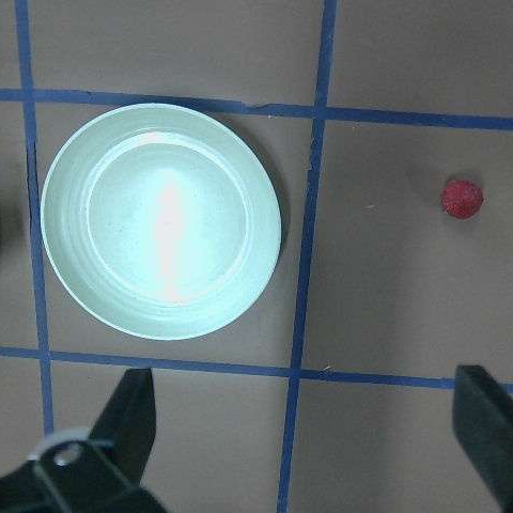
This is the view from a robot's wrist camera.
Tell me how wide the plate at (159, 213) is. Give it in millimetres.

195

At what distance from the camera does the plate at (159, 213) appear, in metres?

0.419

